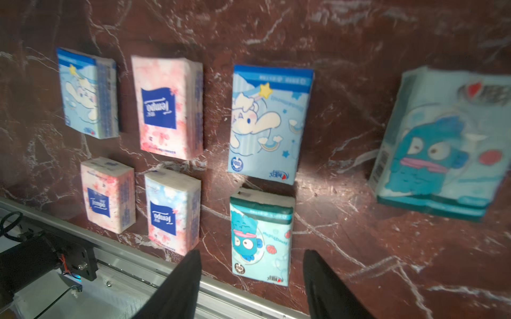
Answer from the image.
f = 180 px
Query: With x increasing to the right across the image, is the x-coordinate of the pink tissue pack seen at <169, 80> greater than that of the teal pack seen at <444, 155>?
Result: no
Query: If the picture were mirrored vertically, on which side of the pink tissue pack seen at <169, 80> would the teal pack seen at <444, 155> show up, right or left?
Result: right
